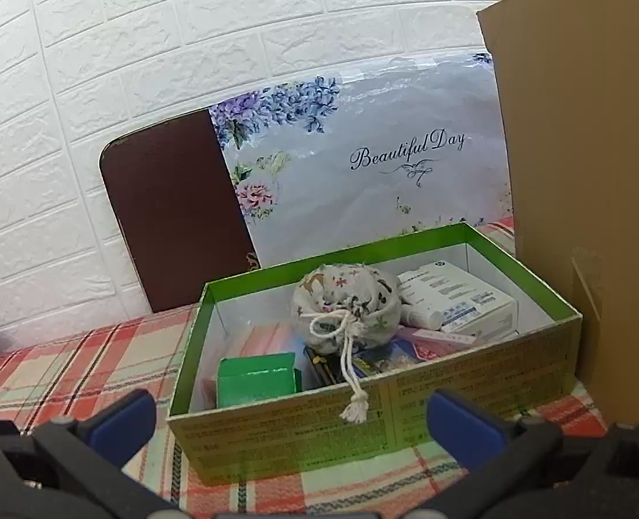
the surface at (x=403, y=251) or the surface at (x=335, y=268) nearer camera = surface at (x=335, y=268)
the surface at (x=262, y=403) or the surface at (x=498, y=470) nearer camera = surface at (x=498, y=470)
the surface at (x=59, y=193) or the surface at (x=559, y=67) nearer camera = surface at (x=559, y=67)
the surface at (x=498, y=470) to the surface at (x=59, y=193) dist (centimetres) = 62.9
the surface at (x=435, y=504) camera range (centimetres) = 5.9
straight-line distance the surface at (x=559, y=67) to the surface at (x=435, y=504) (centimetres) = 25.7
